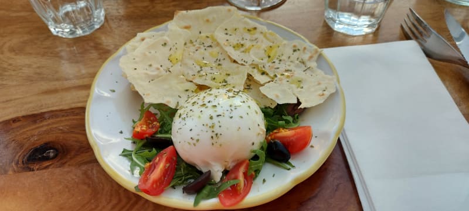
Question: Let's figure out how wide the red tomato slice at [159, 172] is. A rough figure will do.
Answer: 1 in

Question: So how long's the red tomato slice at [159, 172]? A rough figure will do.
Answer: 2 in

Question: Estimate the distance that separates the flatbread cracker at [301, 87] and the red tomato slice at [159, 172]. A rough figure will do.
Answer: 7 in

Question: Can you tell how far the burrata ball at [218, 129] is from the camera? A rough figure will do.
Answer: 18 in

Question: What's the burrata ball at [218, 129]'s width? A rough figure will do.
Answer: 3 in

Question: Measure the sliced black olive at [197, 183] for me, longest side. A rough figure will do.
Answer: 1 in

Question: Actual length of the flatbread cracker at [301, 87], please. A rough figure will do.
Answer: 3 in

